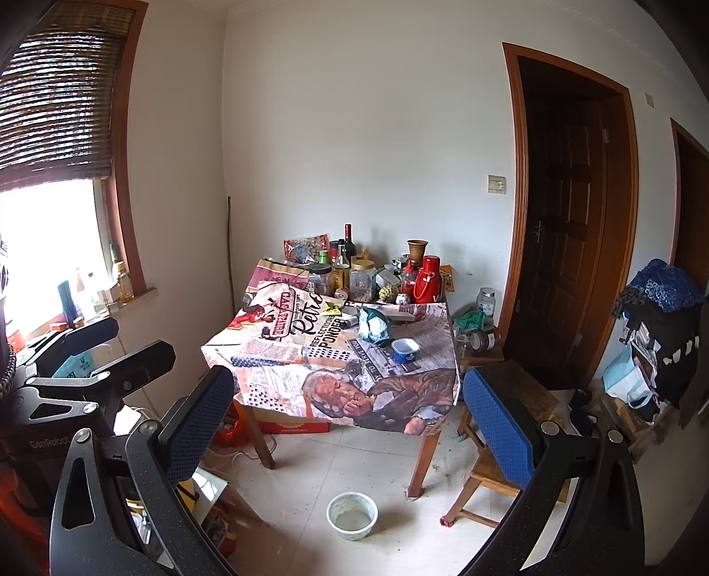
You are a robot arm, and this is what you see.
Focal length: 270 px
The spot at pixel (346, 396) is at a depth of 69.7 centimeters.
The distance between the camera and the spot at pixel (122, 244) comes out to 80.6 centimeters.
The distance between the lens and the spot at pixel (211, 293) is 138.1 centimeters.
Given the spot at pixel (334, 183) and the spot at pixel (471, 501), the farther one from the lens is the spot at pixel (334, 183).
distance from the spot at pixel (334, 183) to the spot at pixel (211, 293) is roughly 87.8 centimeters
